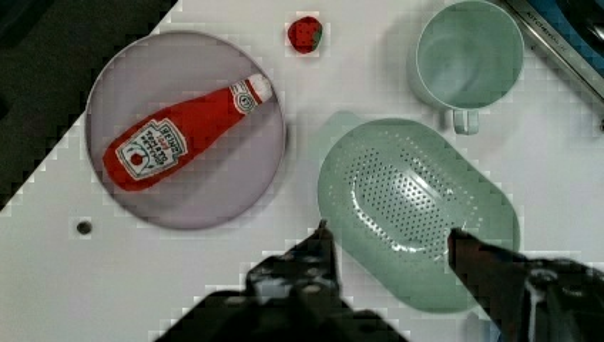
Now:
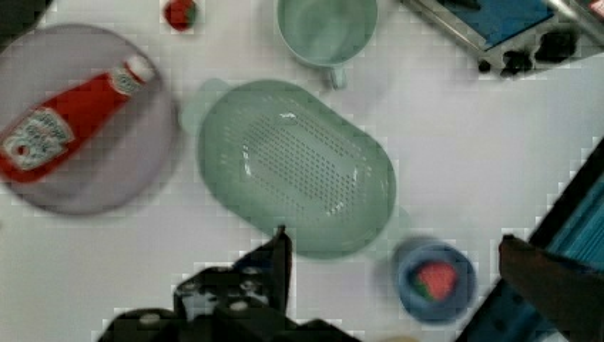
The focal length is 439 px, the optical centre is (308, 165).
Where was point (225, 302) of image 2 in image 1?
on the gripper
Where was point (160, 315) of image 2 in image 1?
on the gripper
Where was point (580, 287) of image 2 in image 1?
on the gripper
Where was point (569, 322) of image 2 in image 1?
on the gripper
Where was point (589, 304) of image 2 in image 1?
on the gripper
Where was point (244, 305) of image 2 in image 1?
on the gripper
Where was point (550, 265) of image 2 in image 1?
on the gripper
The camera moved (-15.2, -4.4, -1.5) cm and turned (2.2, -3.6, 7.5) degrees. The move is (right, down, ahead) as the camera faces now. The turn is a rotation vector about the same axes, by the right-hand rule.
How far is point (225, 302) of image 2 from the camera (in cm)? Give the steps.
Match in image 1: it moves with the camera, so can't triangulate
Depth by eye ≈ 10.3 cm
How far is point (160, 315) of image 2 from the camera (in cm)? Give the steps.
Match in image 1: it moves with the camera, so can't triangulate
Depth by eye ≈ 9.6 cm
